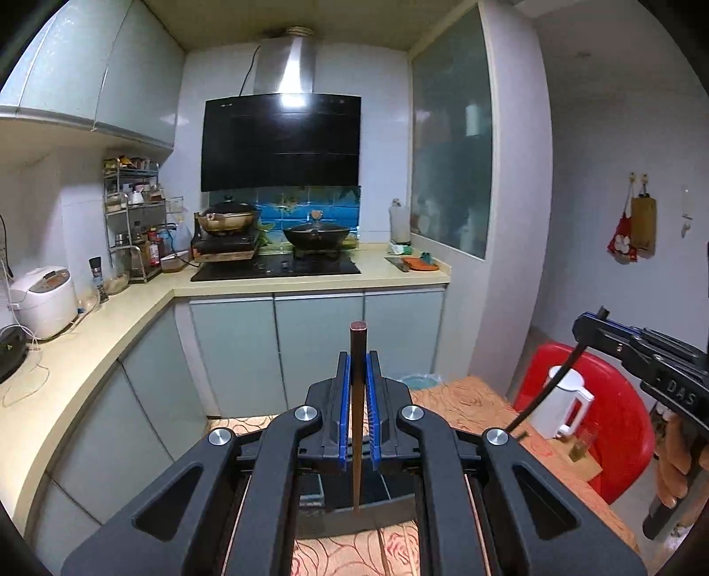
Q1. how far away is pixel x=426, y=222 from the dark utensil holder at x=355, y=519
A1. 54.0 inches

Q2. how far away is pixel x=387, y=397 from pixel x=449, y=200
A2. 48.0 inches

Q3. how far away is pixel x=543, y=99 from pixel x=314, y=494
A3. 53.6 inches

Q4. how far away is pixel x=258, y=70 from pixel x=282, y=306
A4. 51.2 inches

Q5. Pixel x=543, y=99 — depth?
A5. 26.9 inches

